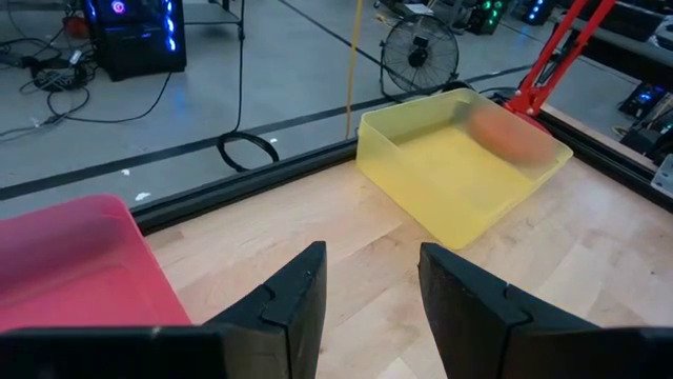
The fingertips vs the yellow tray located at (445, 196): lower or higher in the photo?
lower

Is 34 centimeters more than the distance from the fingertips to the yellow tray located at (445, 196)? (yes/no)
yes

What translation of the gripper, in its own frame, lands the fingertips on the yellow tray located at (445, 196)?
right: 9.5 centimeters, down: 6.4 centimeters, forward: 22.4 centimeters

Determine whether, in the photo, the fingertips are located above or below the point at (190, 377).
above

